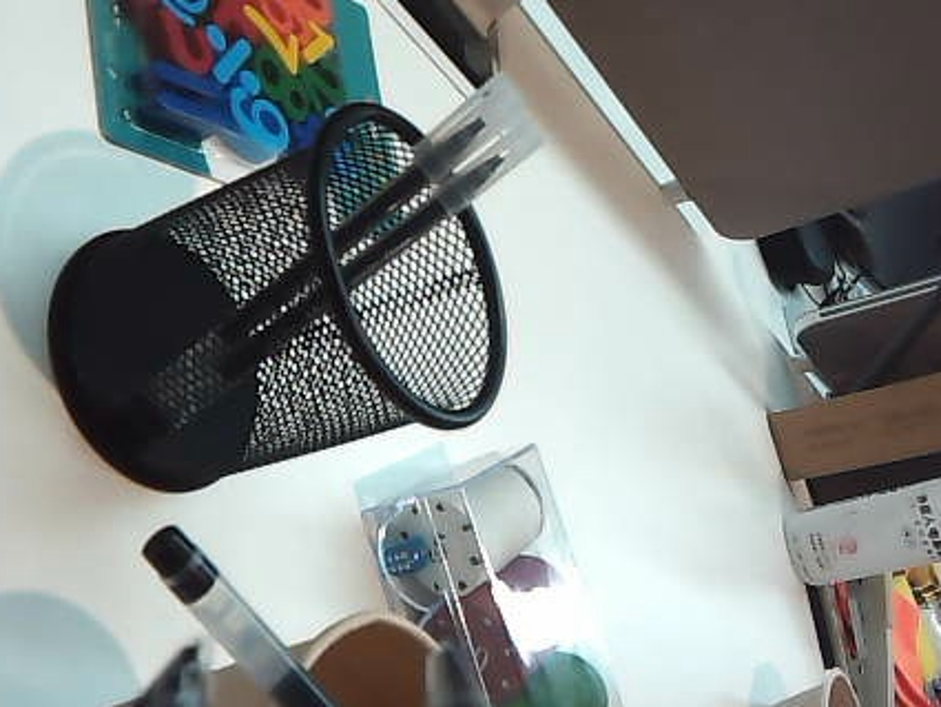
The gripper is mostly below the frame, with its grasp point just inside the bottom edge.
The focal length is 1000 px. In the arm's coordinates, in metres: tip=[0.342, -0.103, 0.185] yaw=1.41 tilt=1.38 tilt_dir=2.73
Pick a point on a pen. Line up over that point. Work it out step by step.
Pen: at (240, 628)
Where the gripper would land: left of the image
Gap right in the image ≈ 0.040 m
Gap up in the image ≈ 0.035 m
Image right, in the arm's axes = (cos(yaw), sin(yaw)) = (cos(1.41), sin(1.41)) = (0.160, 0.987)
Image up, in the arm's axes = (-sin(yaw), cos(yaw)) = (-0.987, 0.160)
Move = gap right × image right + gap up × image up = 0.040 × (0.160, 0.987) + 0.035 × (-0.987, 0.160) = (-0.028, 0.045) m
Goal = tip + move = (0.342, -0.103) + (-0.028, 0.045) = (0.314, -0.058) m
Distance to move = √((-0.028)² + 0.045²) = 0.053 m
Lined up before moving (within 0.02 m)? 0.053 ≥ 0.02, so no
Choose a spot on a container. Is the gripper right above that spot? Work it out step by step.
Container: at (273, 318)
Where the gripper would land: left of the image
Gap right in the image ≈ 0.055 m
Gap up in the image ≈ 0.123 m
Image right, in the arm's axes = (cos(yaw), sin(yaw)) = (cos(1.41), sin(1.41)) = (0.160, 0.987)
Image up, in the arm's axes = (-sin(yaw), cos(yaw)) = (-0.987, 0.160)
Move = gap right × image right + gap up × image up = 0.055 × (0.160, 0.987) + 0.123 × (-0.987, 0.160) = (-0.113, 0.074) m
Goal = tip + move = (0.342, -0.103) + (-0.113, 0.074) = (0.229, -0.029) m
Distance to move = √((-0.113)² + 0.074²) = 0.135 m
Lined up (within 0.02 m)? 0.135 ≥ 0.02, so no
